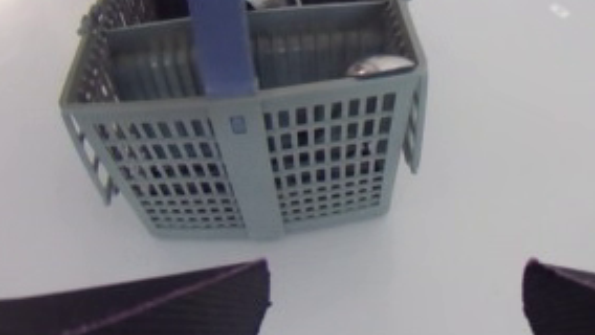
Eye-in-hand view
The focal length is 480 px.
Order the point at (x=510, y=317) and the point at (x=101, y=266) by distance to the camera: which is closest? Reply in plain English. Between the point at (x=510, y=317) and the point at (x=101, y=266), the one closer to the camera is the point at (x=510, y=317).
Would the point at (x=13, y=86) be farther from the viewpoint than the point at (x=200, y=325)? yes
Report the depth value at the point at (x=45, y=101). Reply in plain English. The camera's distance to the point at (x=45, y=101) comes out to 34.9 cm.
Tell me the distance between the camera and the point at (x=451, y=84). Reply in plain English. The estimated depth of the point at (x=451, y=84) from the camera is 33.1 cm.
